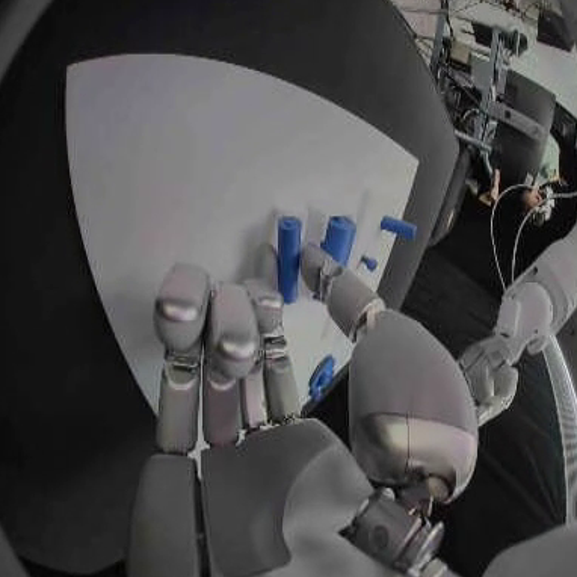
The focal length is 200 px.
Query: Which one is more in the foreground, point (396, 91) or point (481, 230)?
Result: point (396, 91)
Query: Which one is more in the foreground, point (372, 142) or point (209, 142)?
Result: point (209, 142)
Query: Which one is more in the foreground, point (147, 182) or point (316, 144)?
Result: point (147, 182)
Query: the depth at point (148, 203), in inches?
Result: 3 inches
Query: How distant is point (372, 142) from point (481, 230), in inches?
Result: 123 inches
